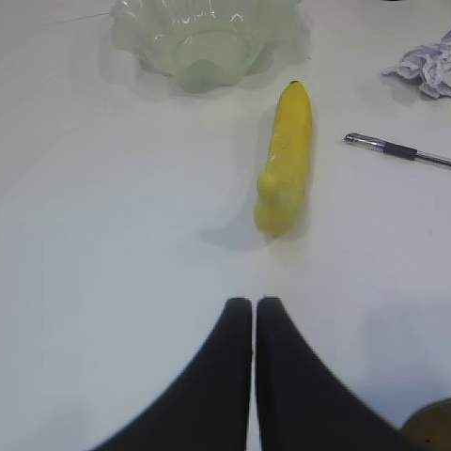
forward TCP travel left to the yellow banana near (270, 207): 21 centimeters
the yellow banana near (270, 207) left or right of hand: Right
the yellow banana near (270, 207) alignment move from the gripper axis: Right: 1 centimeter / down: 4 centimeters
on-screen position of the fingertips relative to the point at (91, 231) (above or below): Below
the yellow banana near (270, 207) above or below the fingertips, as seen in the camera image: Above
